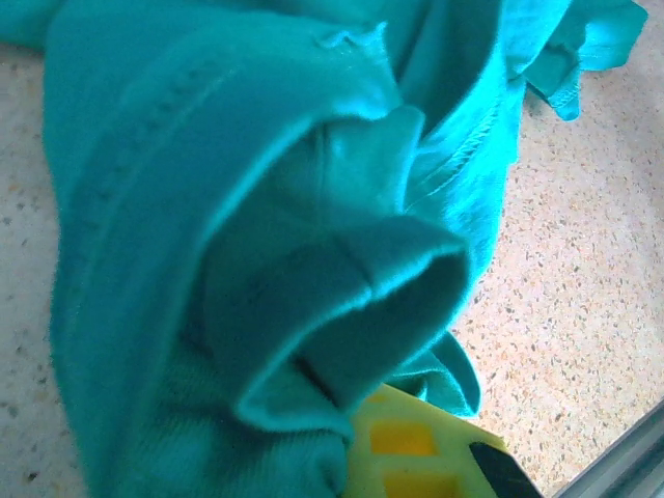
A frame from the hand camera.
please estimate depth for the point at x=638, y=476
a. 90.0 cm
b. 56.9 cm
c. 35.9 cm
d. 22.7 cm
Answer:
d
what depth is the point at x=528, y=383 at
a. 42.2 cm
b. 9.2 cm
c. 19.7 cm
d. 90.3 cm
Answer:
c
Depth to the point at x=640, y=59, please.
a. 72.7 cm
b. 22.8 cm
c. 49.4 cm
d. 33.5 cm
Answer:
d
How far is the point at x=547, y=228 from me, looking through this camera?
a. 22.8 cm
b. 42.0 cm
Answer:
a
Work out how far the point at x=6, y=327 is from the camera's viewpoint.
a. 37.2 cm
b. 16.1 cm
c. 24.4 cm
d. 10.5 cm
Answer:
d
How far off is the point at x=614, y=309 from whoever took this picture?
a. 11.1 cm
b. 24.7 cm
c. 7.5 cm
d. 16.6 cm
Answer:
b
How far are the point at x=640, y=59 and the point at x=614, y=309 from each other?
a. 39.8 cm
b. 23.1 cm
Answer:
b
